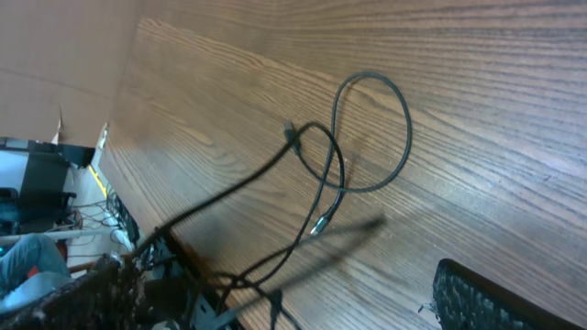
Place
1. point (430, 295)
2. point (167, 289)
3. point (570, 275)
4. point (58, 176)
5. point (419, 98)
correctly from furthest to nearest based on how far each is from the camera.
point (58, 176)
point (167, 289)
point (419, 98)
point (430, 295)
point (570, 275)

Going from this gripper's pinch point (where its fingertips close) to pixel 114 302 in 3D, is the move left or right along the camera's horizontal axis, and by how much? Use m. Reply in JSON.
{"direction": "left", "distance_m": 0.046}

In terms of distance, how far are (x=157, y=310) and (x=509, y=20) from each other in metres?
0.523

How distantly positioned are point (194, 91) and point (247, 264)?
33.4cm

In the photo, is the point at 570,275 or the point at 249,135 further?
the point at 249,135

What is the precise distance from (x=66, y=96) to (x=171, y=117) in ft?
1.088

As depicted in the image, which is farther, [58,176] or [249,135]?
[58,176]

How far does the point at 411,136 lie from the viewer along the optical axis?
12.06 inches

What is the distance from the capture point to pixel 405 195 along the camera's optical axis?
0.998 ft

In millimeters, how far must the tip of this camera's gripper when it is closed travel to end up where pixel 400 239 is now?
241

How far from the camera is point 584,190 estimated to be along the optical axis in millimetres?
223

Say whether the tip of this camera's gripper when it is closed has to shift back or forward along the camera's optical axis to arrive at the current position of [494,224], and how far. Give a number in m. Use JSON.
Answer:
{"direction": "forward", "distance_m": 0.160}

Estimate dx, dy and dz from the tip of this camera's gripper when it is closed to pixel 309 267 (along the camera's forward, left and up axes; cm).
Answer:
(27.3, -2.3, -9.4)

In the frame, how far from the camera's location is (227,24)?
51.9 cm

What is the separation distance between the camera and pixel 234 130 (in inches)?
18.94

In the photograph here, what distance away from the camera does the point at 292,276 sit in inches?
15.07

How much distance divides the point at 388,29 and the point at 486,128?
0.152 meters

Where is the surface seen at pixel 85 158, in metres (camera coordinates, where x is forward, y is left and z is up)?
(3.075, 2.140, 0.054)

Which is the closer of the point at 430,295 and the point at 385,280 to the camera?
the point at 430,295

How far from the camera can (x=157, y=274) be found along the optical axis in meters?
0.531

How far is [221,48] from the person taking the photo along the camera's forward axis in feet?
1.717

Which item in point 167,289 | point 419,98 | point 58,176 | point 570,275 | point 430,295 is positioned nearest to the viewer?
point 570,275

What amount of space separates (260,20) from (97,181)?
10.687 feet

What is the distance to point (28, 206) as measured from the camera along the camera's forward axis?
10.097ft

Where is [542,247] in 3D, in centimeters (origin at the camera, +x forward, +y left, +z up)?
(23.5, -20.0, -6.8)

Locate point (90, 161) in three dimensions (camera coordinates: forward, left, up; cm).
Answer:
(313.2, 213.0, 1.6)

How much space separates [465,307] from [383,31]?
0.324 m
